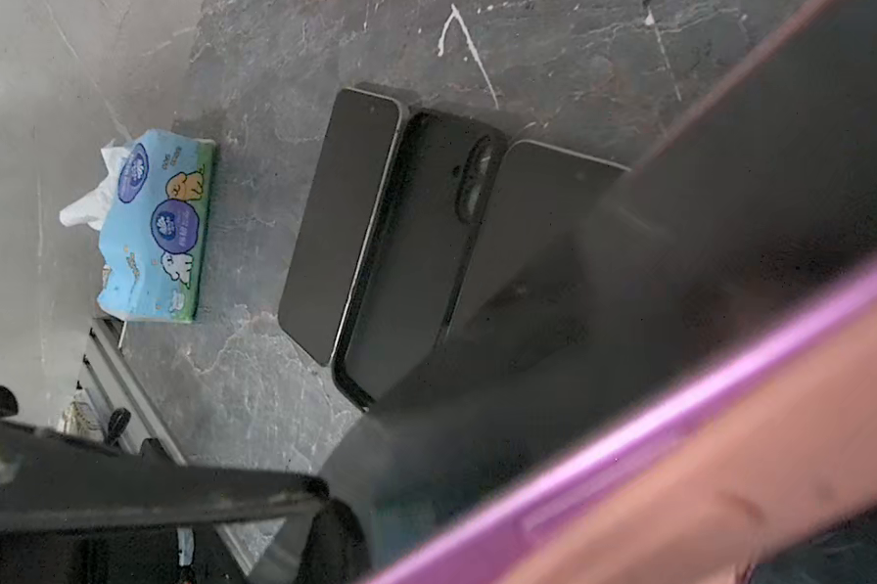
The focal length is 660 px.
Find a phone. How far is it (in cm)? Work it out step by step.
Pixel: (369, 116)
Opposite edges: (301, 347), (375, 92)
Size in the image = √((375 - 301)² + (347 - 92)²) = 266 px
Actual size ≈ 15.0 cm
Depth = focal length × actual size / size in the image = 660 × 15.0 / 266 = 37.2 cm
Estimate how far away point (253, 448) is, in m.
0.439
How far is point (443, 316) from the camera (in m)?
0.318
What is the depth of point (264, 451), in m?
0.428
